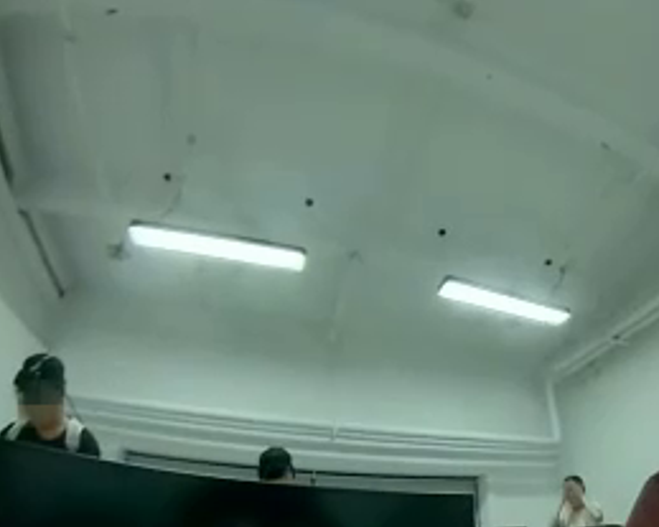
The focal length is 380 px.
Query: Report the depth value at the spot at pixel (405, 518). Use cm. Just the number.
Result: 40.5
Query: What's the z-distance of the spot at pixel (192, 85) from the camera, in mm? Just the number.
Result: 2468
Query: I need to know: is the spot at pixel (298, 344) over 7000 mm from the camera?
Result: no
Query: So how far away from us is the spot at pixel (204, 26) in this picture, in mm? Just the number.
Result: 2194
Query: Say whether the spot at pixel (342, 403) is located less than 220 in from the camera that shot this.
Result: yes
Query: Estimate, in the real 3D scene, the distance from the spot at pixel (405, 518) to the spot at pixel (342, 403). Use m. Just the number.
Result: 3.103
